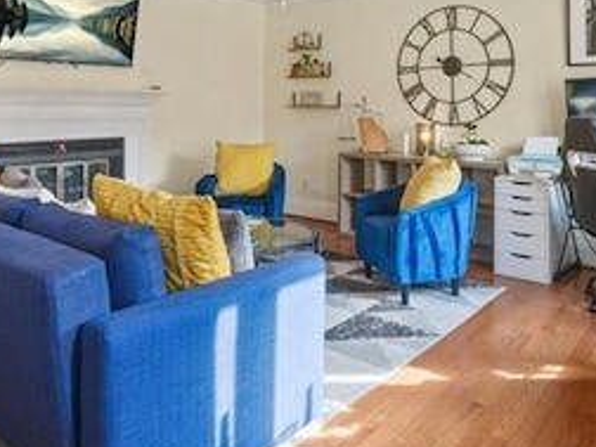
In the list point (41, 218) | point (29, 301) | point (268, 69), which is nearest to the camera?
point (29, 301)

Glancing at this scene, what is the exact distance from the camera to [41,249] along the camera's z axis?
1.80 meters

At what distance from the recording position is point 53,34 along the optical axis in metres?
4.29

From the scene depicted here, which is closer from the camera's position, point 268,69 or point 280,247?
point 280,247

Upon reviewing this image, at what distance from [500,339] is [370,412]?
1052 mm

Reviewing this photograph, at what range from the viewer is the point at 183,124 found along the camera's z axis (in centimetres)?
564

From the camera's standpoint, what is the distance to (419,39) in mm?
5149

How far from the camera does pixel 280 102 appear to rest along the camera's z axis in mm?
6296

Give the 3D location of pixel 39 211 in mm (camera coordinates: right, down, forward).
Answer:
(-941, -62, 2138)

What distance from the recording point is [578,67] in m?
4.41

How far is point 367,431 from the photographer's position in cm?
242

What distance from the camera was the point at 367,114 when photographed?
5.59 meters

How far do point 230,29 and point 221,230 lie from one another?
421 centimetres

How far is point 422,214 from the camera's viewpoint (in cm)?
366

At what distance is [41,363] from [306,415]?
1050mm

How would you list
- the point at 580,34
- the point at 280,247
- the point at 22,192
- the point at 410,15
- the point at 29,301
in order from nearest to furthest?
the point at 29,301
the point at 22,192
the point at 280,247
the point at 580,34
the point at 410,15

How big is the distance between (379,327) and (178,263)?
1594 mm

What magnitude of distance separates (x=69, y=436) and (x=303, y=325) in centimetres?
86

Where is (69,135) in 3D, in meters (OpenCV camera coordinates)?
(-1.86, -0.74, 4.68)

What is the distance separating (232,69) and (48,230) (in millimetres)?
4320

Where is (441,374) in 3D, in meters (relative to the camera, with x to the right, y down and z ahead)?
(0.63, 0.63, 2.88)

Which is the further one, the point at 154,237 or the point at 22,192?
the point at 22,192

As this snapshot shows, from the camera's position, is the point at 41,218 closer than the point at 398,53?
Yes
